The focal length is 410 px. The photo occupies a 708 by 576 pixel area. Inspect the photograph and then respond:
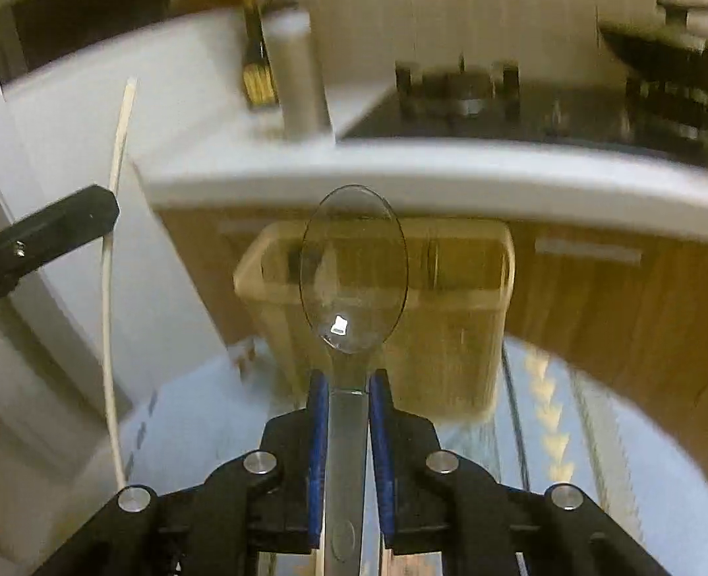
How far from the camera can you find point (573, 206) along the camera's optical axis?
0.399m

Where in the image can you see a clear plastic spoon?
[353, 268]

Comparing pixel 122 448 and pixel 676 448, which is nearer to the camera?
pixel 676 448

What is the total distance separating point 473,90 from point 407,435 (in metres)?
0.672

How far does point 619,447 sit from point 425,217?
1.105 feet

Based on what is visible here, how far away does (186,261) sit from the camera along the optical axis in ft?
2.438

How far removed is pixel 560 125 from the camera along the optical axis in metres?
0.463

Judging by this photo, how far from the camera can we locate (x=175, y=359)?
759 millimetres

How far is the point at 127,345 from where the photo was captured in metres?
0.639

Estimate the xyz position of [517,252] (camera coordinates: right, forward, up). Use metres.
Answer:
(0.204, 0.476, 0.044)

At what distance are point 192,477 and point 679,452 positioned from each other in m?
0.437

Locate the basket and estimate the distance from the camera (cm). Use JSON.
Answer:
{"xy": [457, 314], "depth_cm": 23.6}

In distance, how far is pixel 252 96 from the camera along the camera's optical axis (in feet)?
2.645

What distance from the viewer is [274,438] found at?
89 mm

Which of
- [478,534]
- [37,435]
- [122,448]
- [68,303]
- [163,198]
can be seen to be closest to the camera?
[478,534]

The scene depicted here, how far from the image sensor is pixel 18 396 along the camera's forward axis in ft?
2.223

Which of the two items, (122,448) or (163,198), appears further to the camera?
(163,198)

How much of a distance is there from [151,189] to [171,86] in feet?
0.710

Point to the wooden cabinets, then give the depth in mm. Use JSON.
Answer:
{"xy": [681, 314], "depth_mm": 439}

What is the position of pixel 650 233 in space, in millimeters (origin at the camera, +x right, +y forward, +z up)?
(348, 380, 64)
